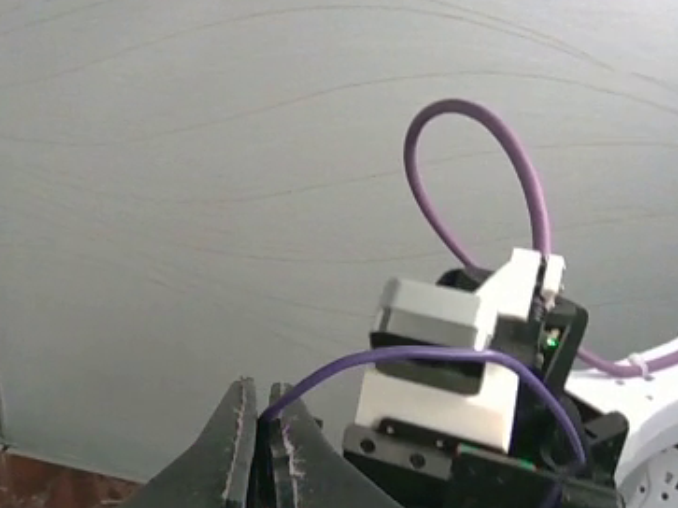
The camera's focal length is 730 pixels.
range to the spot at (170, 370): 36.6 in
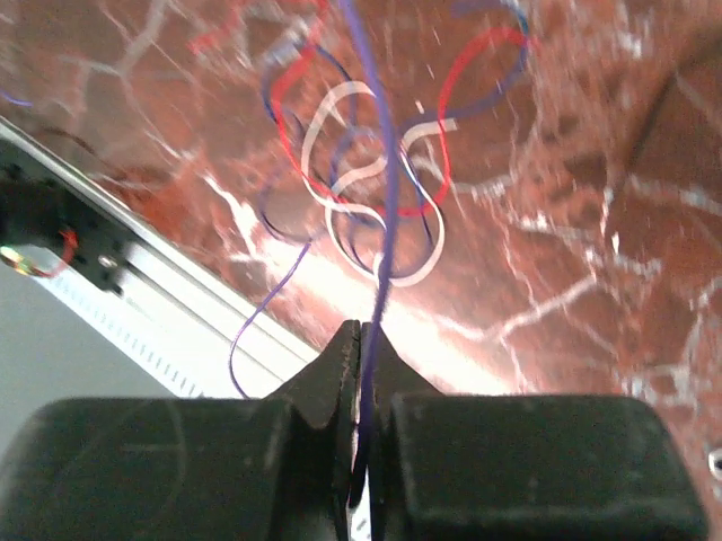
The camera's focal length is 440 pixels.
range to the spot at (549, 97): 11.3 in
